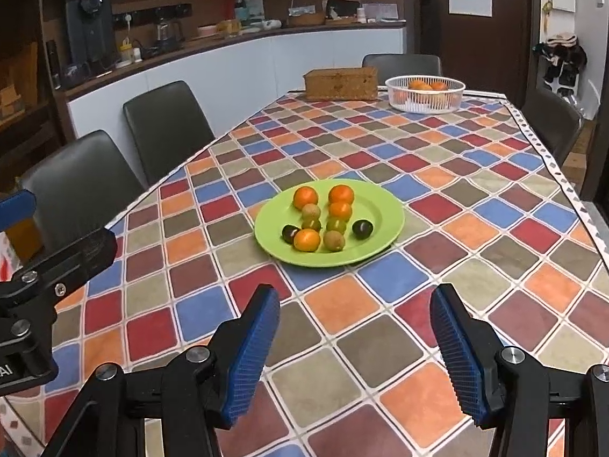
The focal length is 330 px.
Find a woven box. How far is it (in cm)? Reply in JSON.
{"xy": [324, 84], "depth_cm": 107.5}
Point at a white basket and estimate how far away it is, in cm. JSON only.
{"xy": [405, 98], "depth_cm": 92.2}
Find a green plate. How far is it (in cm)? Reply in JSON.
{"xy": [375, 205], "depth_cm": 50.1}
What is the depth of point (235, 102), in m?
1.676
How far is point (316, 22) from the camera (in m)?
1.980
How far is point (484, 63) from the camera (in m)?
2.203
